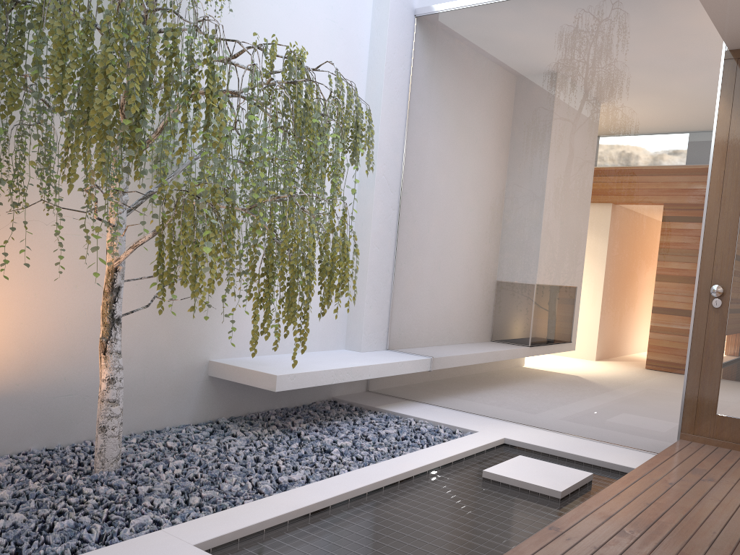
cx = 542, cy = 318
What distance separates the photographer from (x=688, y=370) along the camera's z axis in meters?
3.91

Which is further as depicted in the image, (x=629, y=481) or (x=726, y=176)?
(x=726, y=176)

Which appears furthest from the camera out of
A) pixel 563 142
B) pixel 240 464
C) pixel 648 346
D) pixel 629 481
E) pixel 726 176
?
pixel 563 142

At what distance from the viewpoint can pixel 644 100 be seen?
405 centimetres

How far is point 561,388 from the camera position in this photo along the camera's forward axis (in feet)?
14.3

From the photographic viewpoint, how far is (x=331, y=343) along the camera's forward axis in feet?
16.1

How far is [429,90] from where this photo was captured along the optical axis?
16.2 ft

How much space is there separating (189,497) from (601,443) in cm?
247

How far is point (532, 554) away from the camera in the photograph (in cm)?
212

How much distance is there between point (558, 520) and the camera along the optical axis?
2.43 metres

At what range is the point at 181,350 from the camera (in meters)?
3.85

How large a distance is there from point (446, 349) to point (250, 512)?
2400mm

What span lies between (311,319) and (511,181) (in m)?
1.85

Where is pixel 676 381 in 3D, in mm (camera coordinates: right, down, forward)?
(887, 413, 3959)

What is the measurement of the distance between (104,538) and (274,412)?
6.86ft

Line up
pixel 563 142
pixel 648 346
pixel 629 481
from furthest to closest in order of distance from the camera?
1. pixel 563 142
2. pixel 648 346
3. pixel 629 481

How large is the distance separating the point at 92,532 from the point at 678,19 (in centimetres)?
411

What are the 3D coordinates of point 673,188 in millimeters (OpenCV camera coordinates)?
(849, -849, 3959)

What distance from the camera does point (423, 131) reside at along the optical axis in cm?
497

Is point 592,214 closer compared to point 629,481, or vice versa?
point 629,481

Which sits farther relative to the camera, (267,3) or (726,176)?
(267,3)

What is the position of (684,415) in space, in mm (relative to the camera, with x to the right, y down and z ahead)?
(939, 628, 3922)

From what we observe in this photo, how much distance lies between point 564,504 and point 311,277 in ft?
5.51
